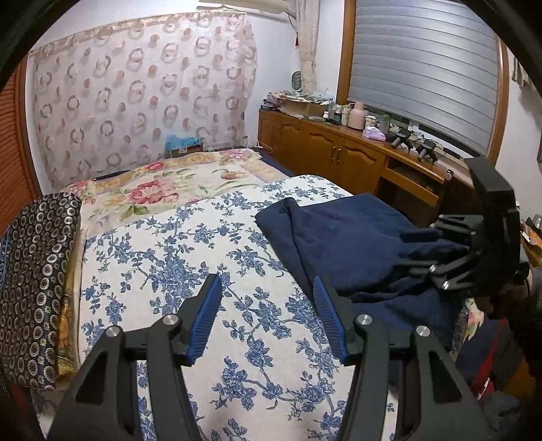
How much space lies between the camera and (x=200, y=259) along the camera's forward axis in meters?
0.27

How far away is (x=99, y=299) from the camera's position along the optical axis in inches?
7.37

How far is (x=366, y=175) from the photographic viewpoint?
4.113 ft

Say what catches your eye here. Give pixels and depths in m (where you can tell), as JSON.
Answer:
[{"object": "low wooden cabinet", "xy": [339, 156], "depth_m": 1.400}, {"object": "grey slatted blind", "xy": [423, 61]}]

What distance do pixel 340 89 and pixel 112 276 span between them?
208.0cm

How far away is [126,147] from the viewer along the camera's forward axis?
148.8 cm

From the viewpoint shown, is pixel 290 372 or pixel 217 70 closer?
pixel 290 372

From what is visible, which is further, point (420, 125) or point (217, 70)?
point (217, 70)

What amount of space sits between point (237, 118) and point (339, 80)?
1.08 metres

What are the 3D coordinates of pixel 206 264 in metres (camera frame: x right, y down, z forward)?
(-0.081, 0.051, 0.261)

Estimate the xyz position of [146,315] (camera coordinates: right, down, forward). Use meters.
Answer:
(-0.135, 0.101, 0.187)

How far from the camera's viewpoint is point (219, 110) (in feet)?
5.86

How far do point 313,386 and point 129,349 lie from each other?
16.6 cm

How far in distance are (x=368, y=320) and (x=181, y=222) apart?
12.46 inches

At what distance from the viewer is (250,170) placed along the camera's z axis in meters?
1.20

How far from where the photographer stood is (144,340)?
2.47 inches

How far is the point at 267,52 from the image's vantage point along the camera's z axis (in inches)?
64.76

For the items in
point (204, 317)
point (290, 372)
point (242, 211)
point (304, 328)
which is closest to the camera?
point (204, 317)
